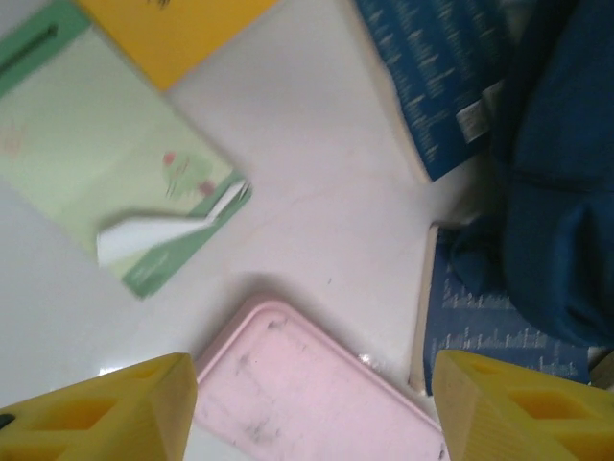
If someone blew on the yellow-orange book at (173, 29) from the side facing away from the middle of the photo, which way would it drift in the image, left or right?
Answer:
Right
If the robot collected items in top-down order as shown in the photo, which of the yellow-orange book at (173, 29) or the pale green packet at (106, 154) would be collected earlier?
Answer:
The yellow-orange book
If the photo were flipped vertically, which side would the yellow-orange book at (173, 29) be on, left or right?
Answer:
Left
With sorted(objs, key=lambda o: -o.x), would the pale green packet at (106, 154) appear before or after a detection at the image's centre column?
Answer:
After
